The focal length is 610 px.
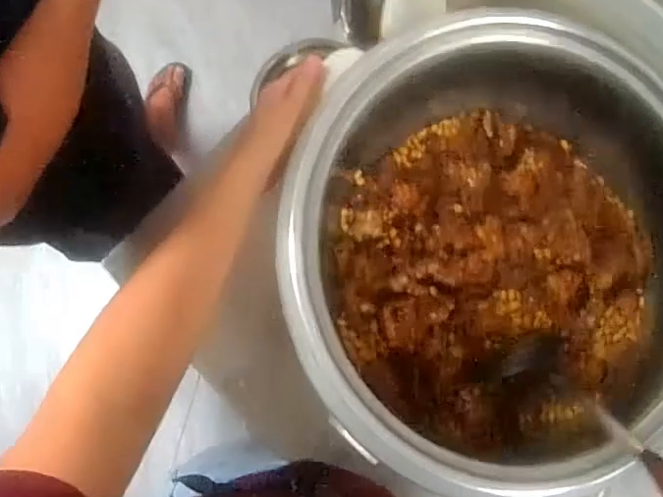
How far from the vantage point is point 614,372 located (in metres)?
0.527

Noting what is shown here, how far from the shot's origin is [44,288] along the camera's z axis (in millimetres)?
1499

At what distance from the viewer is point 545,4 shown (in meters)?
0.540

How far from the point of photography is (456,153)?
575 millimetres

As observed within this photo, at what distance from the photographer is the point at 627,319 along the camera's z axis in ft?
1.726

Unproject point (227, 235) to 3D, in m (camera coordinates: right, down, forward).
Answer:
(-0.074, -0.009, 0.428)

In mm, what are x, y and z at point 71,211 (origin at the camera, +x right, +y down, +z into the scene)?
(-347, -48, 759)

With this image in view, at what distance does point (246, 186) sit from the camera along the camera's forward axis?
44.6 centimetres

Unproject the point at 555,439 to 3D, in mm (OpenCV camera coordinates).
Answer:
(223, 181, 534)

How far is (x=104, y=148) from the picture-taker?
2.633 feet

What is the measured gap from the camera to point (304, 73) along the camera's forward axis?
0.490 m

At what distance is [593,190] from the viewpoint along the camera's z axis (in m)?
0.560
